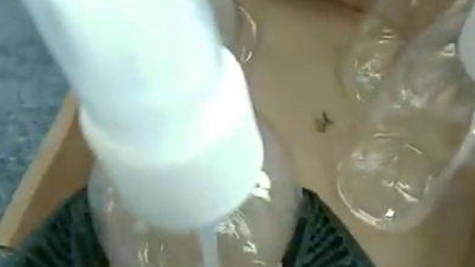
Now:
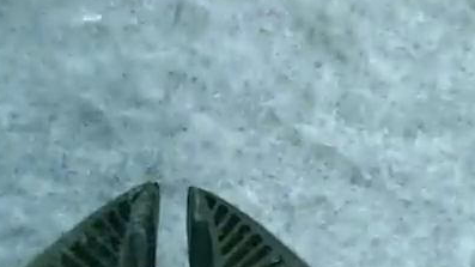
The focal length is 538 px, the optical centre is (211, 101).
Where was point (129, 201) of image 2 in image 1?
on the gripper
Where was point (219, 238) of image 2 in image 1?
on the gripper
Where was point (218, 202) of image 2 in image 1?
on the gripper
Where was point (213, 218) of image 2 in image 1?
on the gripper
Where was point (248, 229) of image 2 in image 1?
on the gripper
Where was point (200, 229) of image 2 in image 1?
on the gripper
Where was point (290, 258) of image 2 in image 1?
on the gripper
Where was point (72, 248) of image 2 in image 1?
on the gripper
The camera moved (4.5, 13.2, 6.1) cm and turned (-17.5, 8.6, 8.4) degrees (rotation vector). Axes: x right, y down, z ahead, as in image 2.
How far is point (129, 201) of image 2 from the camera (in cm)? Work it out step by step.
Match in image 1: it moves with the camera, so can't triangulate
Depth by eye: about 11.4 cm
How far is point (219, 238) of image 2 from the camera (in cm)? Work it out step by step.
Match in image 1: it moves with the camera, so can't triangulate
Depth by eye: about 10.7 cm
